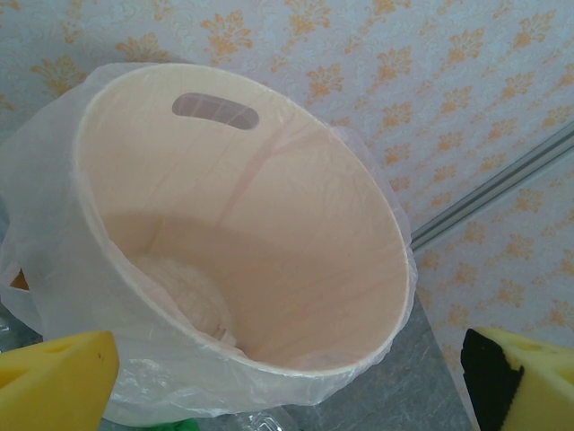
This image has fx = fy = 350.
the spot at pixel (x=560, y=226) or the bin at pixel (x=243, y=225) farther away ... The spot at pixel (x=560, y=226).
